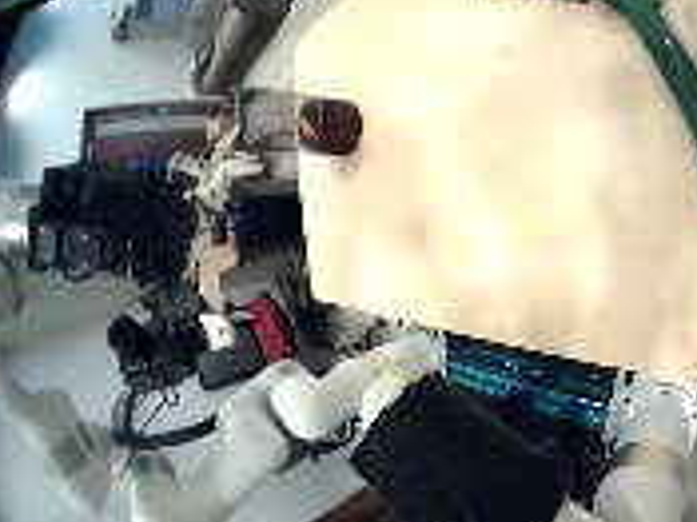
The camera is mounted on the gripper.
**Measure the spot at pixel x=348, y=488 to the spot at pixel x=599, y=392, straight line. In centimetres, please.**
approx. 166.1cm

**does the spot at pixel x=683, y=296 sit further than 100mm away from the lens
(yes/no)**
yes

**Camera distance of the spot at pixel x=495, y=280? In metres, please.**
approx. 0.399m

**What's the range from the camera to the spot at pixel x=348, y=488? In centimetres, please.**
approx. 146.6cm

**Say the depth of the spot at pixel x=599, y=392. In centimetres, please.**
approx. 30.7cm

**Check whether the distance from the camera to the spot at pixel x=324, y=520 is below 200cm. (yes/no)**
yes

